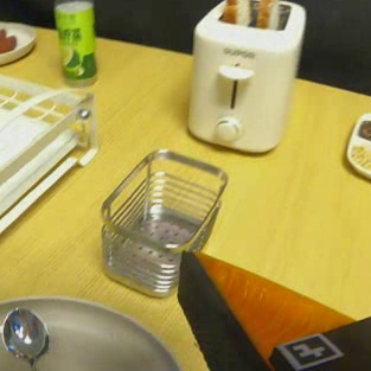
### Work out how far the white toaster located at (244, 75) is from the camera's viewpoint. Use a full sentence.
Looking through the camera, the white toaster located at (244, 75) is about 15.6 inches away.

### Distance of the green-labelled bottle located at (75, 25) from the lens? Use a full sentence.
The green-labelled bottle located at (75, 25) sits 19.8 inches from the camera.

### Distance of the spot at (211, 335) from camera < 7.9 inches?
yep

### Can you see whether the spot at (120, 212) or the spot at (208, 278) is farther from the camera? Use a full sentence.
Checking the spot at (120, 212) against the spot at (208, 278), the farther from the camera turns out to be the spot at (120, 212).

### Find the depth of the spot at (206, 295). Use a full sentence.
From where the picture was taken, the spot at (206, 295) is about 5.0 inches away.

